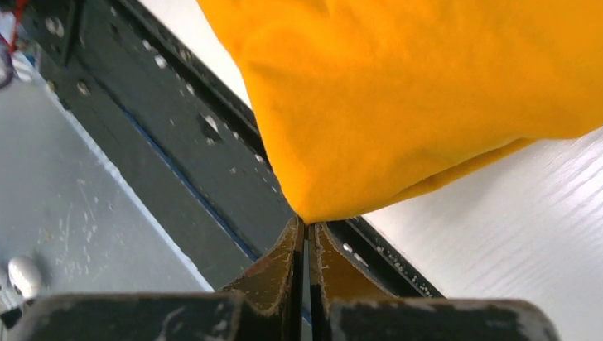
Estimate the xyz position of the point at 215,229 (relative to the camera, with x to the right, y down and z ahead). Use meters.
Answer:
(-0.061, 0.043, 0.260)

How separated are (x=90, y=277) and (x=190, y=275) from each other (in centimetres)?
18.4

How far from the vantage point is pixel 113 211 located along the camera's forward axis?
0.340 m

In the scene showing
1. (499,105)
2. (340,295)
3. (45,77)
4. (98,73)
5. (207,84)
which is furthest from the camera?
(45,77)

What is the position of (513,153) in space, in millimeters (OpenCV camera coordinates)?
(89, -7, 145)

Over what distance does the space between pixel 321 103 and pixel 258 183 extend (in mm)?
90

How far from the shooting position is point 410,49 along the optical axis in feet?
0.480

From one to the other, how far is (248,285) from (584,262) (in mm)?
141

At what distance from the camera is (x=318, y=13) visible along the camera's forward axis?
165 mm

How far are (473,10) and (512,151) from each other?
0.192 feet

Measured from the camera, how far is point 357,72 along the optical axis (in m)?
0.157

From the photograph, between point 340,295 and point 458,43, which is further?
point 458,43

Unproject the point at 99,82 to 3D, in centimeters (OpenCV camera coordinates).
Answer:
(-16.9, -7.4, 30.6)

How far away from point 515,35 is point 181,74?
0.204 metres

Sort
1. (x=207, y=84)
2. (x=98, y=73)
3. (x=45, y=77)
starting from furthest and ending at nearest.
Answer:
(x=45, y=77) → (x=98, y=73) → (x=207, y=84)

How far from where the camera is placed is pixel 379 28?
0.152 m

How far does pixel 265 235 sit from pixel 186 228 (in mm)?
76

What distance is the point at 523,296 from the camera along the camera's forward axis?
156 mm

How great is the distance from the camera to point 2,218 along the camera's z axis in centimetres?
53.4

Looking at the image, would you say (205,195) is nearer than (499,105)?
No

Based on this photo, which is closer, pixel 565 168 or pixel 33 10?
pixel 565 168

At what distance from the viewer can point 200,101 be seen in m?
0.246

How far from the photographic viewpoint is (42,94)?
37.3 centimetres
